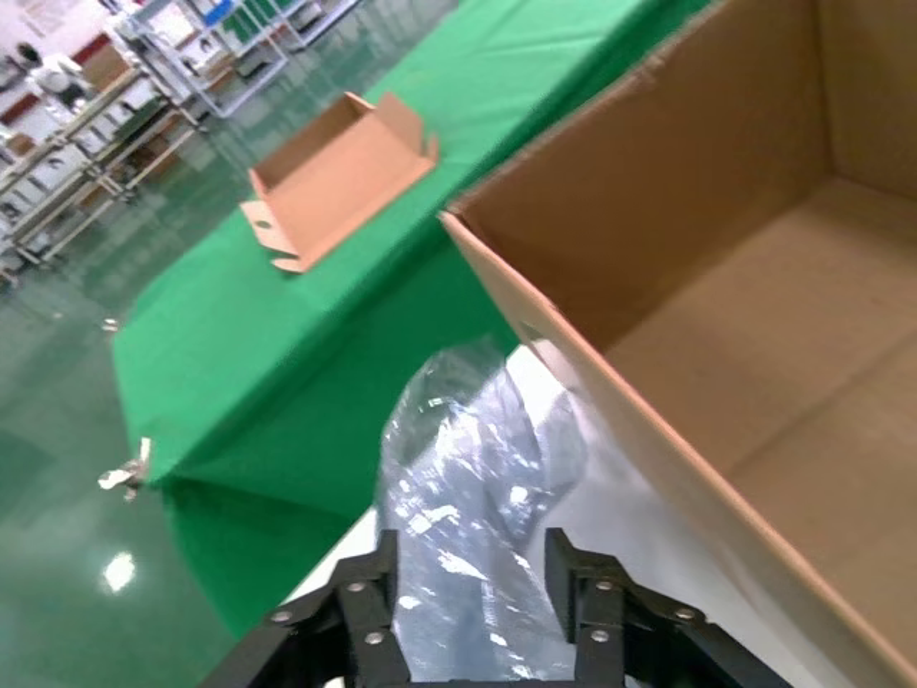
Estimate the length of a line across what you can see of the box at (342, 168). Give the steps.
Real size ≈ 29.8 cm
Opposite edges: (256, 237), (414, 111)
Size in pixels = √((414 - 256)² + (237 - 111)²) = 202 px
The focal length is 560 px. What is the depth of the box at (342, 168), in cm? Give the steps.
Distance from the camera = focal length × real size / size in pixels = 560 × 29.8 / 202 = 82.6 cm
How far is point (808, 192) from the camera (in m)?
0.376
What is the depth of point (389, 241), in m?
0.706
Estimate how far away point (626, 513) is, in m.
0.326
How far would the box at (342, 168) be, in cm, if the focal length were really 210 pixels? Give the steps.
Distance from the camera = focal length × real size / size in pixels = 210 × 29.8 / 202 = 31.0 cm
